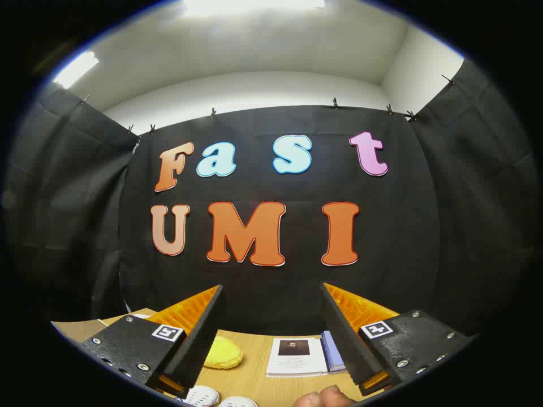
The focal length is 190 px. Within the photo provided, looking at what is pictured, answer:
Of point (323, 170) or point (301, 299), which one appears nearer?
point (301, 299)

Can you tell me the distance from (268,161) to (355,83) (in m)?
1.08

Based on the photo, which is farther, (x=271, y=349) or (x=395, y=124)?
(x=395, y=124)

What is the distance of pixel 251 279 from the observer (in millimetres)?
745

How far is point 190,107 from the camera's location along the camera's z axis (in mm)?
1209

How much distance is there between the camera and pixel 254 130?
0.96m

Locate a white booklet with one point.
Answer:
(296, 356)

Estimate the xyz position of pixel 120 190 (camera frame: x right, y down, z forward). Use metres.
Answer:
(-1.084, -0.125, 1.010)

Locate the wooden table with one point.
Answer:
(255, 379)

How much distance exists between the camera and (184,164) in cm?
100.1

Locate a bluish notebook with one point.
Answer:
[333,350]

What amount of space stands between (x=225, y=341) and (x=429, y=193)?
1.12 m

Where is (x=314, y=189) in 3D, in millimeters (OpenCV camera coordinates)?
(191, -71, 805)

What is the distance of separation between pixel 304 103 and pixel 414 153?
759 millimetres

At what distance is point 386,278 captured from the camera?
2.076 feet

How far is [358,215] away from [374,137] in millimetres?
504

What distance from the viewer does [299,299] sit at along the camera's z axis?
682mm

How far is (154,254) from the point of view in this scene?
2.878 feet

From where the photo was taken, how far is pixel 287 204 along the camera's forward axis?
809 mm
